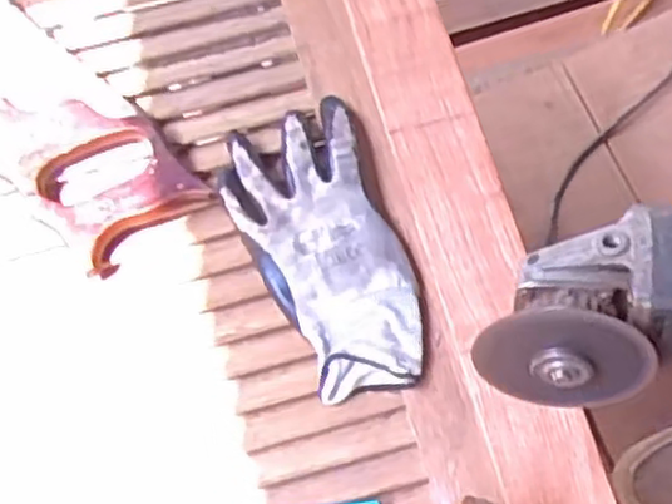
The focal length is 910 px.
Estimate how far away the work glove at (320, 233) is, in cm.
62.4
